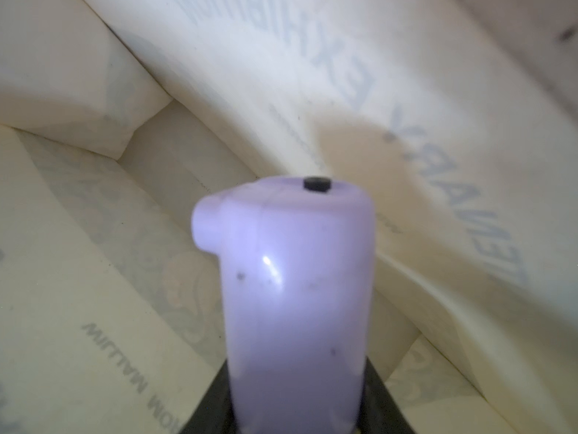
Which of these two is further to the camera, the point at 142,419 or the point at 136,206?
the point at 136,206

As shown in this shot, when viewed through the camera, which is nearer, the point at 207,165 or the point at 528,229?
the point at 528,229

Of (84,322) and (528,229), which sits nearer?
(528,229)

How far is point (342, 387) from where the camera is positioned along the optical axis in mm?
62

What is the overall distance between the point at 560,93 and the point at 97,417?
0.166 meters

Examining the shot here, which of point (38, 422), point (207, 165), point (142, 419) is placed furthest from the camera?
point (207, 165)

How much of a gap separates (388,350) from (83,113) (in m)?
0.280

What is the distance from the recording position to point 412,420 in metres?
0.152

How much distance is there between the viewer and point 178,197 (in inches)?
8.94

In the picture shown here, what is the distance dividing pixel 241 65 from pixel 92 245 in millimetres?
134

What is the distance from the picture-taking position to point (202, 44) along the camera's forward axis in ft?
0.377

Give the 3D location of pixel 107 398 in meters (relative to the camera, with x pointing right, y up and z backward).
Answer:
(-0.077, -0.072, -0.108)

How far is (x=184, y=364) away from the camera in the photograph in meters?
0.149

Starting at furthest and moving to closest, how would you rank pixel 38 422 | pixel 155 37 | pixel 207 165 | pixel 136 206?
pixel 207 165 > pixel 136 206 > pixel 155 37 > pixel 38 422

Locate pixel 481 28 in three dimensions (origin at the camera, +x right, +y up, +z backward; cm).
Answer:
(3.4, 3.1, -4.3)

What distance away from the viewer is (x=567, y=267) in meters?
0.060

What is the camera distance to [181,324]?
0.166 m

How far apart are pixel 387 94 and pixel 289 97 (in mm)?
42

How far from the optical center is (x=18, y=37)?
10.2 centimetres

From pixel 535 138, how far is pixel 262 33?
0.075 m

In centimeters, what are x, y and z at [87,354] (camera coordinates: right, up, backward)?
(-9.0, -5.7, -11.3)

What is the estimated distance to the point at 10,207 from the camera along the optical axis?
0.421ft

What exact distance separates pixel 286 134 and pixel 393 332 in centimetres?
19.3
